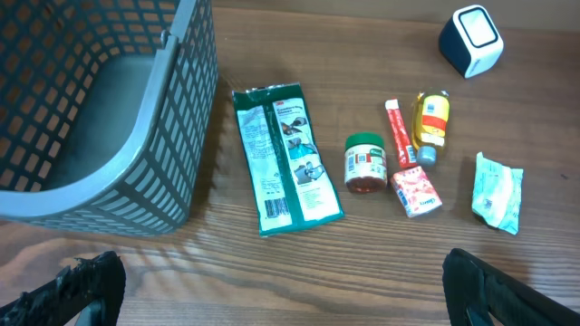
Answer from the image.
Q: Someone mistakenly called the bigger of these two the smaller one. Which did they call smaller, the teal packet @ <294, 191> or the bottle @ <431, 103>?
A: The teal packet.
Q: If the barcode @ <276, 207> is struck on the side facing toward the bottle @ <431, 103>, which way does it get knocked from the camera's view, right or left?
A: Left.
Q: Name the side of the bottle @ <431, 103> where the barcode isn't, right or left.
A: Right.
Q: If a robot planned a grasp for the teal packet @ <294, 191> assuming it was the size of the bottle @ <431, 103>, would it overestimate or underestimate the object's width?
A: Underestimate.
